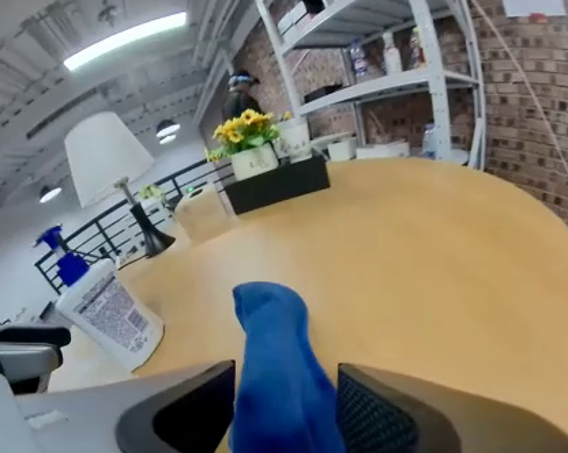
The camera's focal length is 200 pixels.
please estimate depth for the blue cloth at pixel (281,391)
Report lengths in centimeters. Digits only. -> 8.7
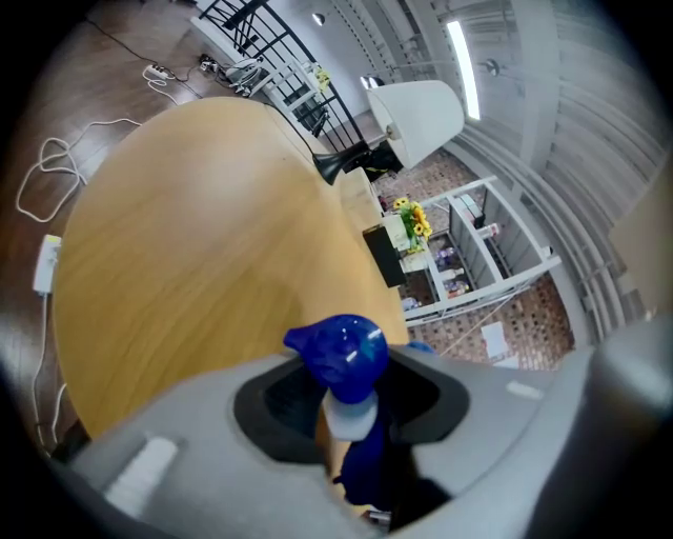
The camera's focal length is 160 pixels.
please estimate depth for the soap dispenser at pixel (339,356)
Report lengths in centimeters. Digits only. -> 7.4
